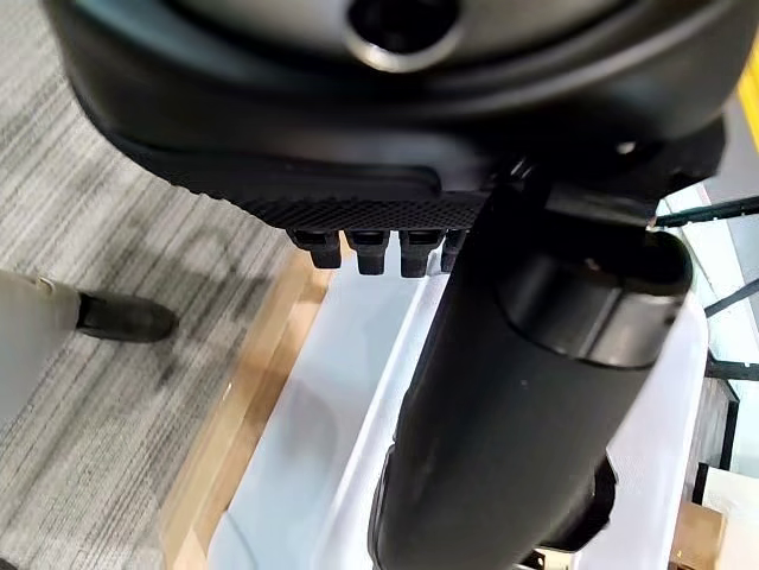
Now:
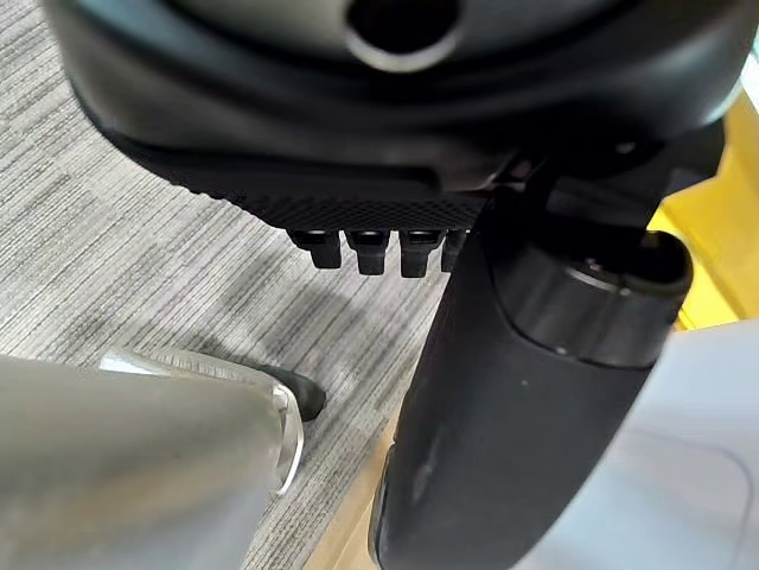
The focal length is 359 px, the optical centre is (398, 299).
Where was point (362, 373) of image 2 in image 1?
[212, 291]
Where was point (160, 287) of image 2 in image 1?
out of view
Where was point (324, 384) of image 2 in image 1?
[173, 305]
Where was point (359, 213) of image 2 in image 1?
on the gripper
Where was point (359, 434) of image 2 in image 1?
[220, 345]
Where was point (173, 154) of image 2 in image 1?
on the gripper
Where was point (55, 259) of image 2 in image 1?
out of view
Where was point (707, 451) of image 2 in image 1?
[407, 288]
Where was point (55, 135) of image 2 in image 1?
out of view
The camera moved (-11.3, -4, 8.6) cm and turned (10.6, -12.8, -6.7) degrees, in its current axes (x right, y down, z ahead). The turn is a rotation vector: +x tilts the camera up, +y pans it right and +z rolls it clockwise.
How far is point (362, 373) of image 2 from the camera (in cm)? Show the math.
Same point in image 1: (212, 291)
Lens distortion: small
Corrected for the turn = (212, 291) rotated by (-10.6, 12.8, 6.7) degrees = (302, 340)
Parallax in x = 302 − 362 = -60 px
Pixels from centre = 302 − 398 = -96 px
Depth = (focal length × move right − pixels from centre × move ahead) / parallax = (359 × (-11.3) − (-96) × 8.6) / (-60) = (-4056.7 − (-825.6)) / (-60) = -3231.1 / (-60) = 53.9 cm
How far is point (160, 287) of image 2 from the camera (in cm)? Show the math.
Same point in image 1: out of view, so can't triangulate
Estimated depth ≈ 48.4 cm
